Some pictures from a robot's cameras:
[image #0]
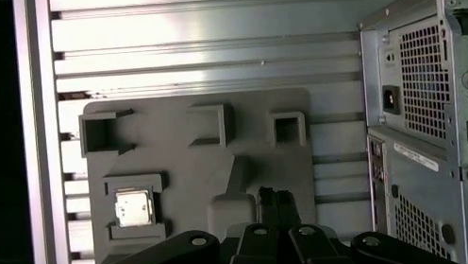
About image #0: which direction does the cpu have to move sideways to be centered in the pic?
right
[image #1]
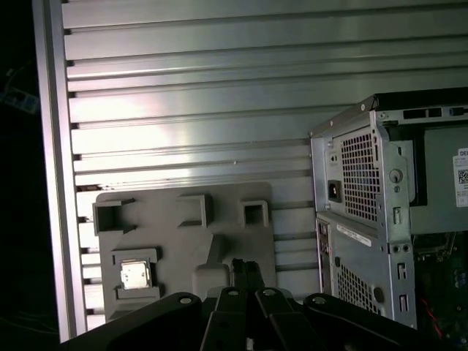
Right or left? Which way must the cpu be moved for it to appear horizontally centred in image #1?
right
